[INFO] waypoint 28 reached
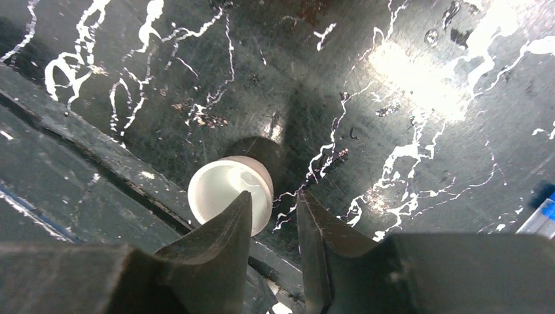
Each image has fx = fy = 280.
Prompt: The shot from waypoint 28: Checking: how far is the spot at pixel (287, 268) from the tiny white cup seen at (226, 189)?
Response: Looks like 78 mm.

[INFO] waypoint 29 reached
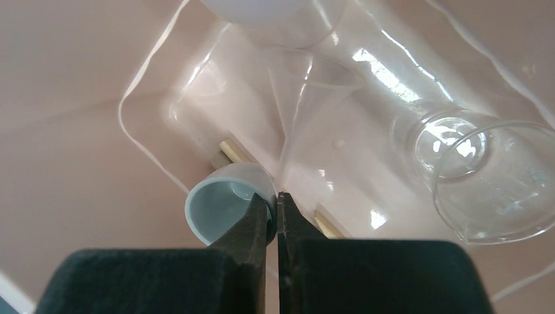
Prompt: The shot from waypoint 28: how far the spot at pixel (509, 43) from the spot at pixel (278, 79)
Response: 122 mm

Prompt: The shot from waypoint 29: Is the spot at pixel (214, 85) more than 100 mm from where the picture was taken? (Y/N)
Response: Y

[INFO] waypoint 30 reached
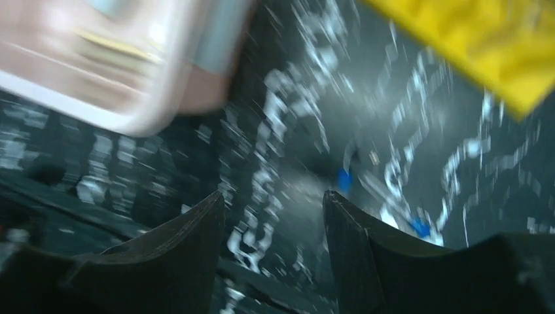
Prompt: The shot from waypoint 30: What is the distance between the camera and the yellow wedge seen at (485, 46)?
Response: Somewhere near 241 mm.

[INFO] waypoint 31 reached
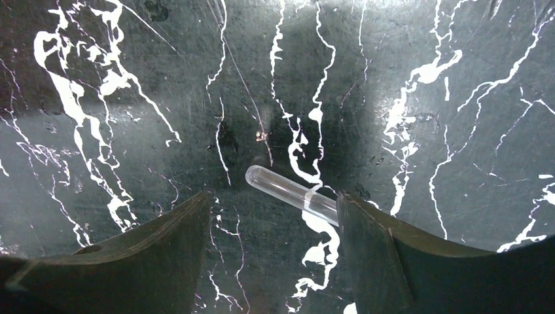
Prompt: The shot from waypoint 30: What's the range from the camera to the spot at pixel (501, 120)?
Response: Estimated at 257 mm.

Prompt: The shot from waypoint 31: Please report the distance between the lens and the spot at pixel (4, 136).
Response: I'd estimate 180 mm.

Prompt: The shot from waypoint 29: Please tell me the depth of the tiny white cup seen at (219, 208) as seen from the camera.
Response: 144 mm, roughly.

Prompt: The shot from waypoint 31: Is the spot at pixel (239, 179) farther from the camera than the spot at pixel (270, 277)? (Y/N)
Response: N

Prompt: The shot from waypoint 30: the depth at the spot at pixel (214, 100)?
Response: 297 mm or so.

